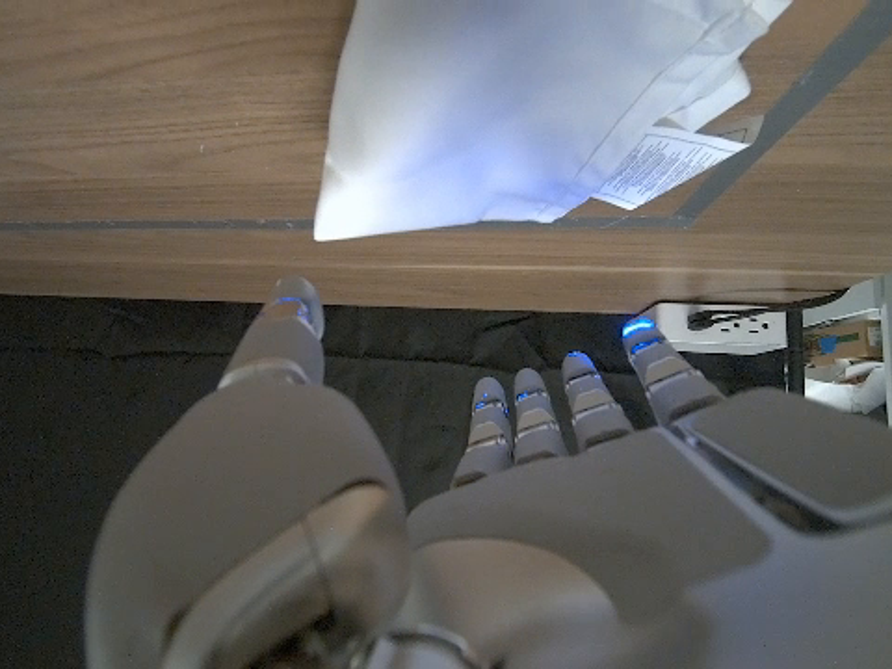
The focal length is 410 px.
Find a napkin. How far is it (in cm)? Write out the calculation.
Pixel: (536, 103)
Opposite edges: (329, 120), (712, 120)
Size in pixels = 712 - 329 = 383 px
Real size ≈ 15.7 cm
Depth = focal length * real size / size in pixels = 410 * 15.7 / 383 = 16.8 cm
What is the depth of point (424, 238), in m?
0.364
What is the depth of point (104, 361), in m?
0.796
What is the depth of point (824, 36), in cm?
15.5
